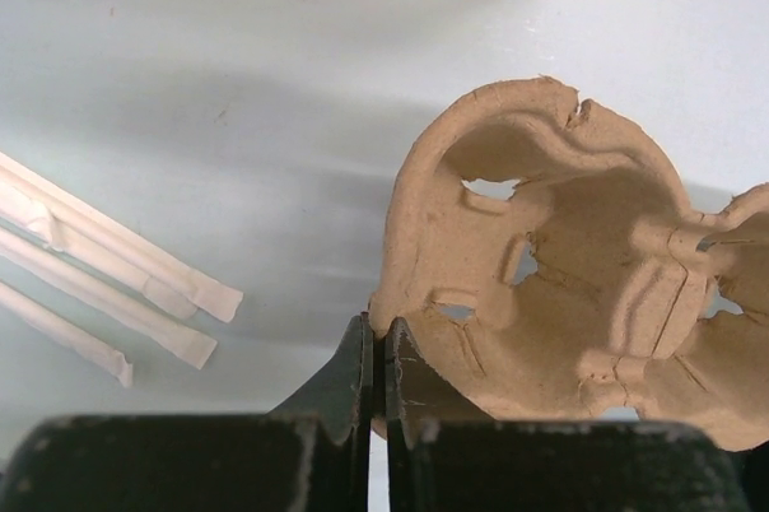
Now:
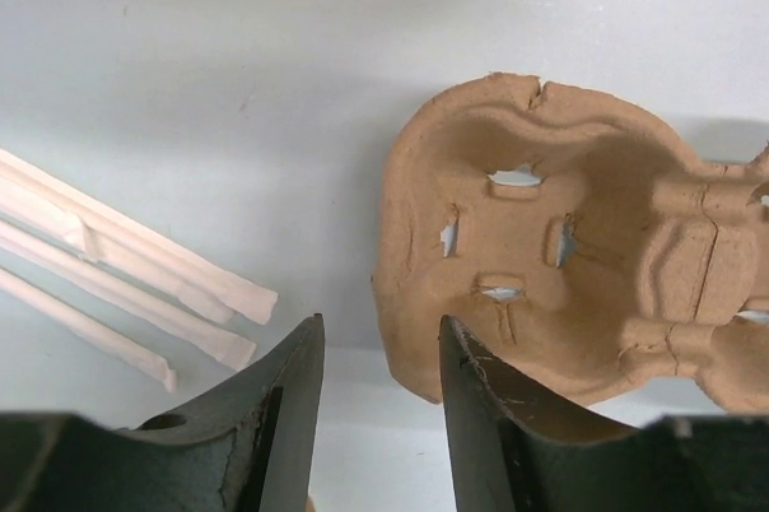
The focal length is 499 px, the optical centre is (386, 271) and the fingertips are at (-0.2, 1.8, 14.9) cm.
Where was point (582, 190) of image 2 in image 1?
[546, 209]
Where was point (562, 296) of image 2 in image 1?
[508, 315]
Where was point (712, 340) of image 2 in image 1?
[644, 369]
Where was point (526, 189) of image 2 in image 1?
[500, 202]
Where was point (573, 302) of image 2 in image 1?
[519, 323]
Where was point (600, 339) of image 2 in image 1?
[556, 367]
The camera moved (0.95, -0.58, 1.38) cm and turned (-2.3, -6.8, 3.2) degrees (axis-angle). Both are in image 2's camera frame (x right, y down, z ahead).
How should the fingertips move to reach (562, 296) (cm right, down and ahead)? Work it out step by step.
Match in image 1: (508, 315)
Lens distortion: small
Without the rotation = (508, 315) rotated by (2.3, 6.8, -3.2) degrees = (574, 287)
Shift in x = 574 - 562 = 12 px
Pixels from centre = 574 - 386 = 188 px
Depth = (focal length * move right - pixels from centre * move ahead) / shift = (499 * 0.95 - 188 * 1.38) / 12 = (474.05 - 259.44) / 12 = 214.61 / 12 = 17.9 cm
Right of the camera = (x - centre x) * depth / focal length = (562 - 386) * 17.9 / 499 = 6.3 cm
Down from the camera = (y - centre y) * depth / focal length = (296 - 271) * 17.9 / 499 = 0.9 cm
From the fingertips = (right, down, depth) - fingertips = (6.3, 0.9, 17.9) - (-0.2, 1.8, 14.9) = (6.5, -0.9, 3.0) cm
Is that point where the fingertips would close? no
